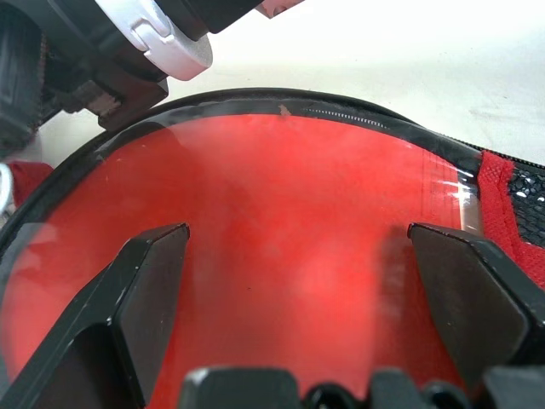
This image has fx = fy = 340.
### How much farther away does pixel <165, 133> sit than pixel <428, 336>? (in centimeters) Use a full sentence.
Taking pixel <428, 336> as the reference, pixel <165, 133> is farther away by 4.7 cm.

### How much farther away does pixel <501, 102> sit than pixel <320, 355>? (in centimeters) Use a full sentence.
Taking pixel <320, 355> as the reference, pixel <501, 102> is farther away by 5.8 cm.

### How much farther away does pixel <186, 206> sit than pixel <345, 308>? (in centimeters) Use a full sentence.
Taking pixel <345, 308> as the reference, pixel <186, 206> is farther away by 2.1 cm.

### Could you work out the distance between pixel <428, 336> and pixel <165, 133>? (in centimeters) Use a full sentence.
The vector from pixel <428, 336> to pixel <165, 133> has a length of 11.5 cm.

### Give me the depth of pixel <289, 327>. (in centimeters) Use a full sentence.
Pixel <289, 327> has a depth from the camera of 9.6 cm.

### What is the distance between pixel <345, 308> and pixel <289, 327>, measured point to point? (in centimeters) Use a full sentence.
Measured point to point, pixel <345, 308> and pixel <289, 327> are 1.7 cm apart.

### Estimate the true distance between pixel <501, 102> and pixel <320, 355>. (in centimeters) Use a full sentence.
Pixel <501, 102> and pixel <320, 355> sit about 13.8 cm from each other.

